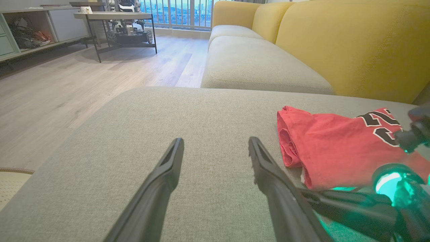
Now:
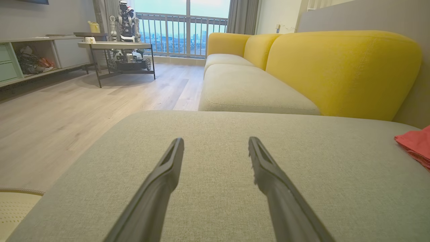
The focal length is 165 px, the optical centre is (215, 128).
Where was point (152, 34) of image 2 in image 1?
[154, 4]
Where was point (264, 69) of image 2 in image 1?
[274, 42]
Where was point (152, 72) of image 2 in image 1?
[154, 45]
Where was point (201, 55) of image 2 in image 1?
[206, 27]
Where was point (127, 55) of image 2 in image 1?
[127, 27]
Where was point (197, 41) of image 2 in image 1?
[202, 12]
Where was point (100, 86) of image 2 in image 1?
[99, 60]
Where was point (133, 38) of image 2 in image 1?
[132, 7]
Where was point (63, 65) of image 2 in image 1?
[60, 38]
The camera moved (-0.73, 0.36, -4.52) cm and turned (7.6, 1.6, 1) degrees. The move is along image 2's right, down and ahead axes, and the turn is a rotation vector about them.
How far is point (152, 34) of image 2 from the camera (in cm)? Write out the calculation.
Same point in image 1: (154, 4)
Lens distortion: small
Corrected for the turn = (154, 4) rotated by (-7.6, -1.6, -1) degrees = (152, 35)
Shift in y = 35 − 34 = 1 px, too small to triangulate
Estimated depth ≈ 352.7 cm
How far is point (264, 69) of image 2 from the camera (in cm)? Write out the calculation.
Same point in image 1: (274, 42)
Lens distortion: small
Corrected for the turn = (274, 42) rotated by (-7.6, -1.6, -1) degrees = (264, 68)
Shift in y = 68 − 69 = -1 px, too small to triangulate
Estimated depth ≈ 175.7 cm
